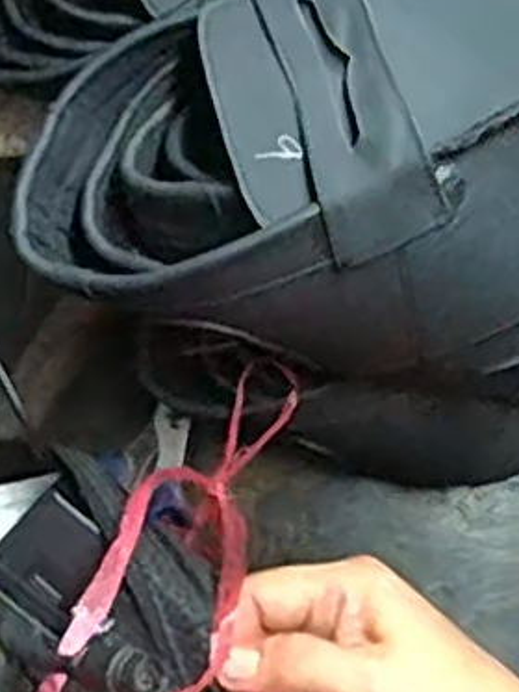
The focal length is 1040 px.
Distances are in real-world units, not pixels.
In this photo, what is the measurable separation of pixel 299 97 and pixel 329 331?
3.21 inches

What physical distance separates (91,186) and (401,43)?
0.128m

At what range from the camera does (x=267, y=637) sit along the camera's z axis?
0.375 m

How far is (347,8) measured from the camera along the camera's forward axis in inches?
13.65

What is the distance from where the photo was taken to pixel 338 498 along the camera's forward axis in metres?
0.520

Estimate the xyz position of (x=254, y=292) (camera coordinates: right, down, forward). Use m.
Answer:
(-0.001, -0.018, 0.350)

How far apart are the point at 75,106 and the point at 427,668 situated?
0.234 m

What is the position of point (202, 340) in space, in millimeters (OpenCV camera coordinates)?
(-23, -3, 446)

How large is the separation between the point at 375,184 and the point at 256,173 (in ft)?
0.130

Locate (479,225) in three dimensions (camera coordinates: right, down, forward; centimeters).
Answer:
(7.3, -4.0, 34.0)

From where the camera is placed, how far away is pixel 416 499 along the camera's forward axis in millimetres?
520

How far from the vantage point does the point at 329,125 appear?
0.337 meters

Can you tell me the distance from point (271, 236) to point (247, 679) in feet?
0.491

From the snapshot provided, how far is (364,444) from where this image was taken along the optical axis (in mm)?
467

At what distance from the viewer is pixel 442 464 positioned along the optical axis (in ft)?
1.552

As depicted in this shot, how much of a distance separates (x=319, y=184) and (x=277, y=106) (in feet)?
0.114

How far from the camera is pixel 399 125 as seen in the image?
33.1 centimetres

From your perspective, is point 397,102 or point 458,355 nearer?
point 397,102

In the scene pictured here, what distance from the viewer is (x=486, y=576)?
1.673 feet
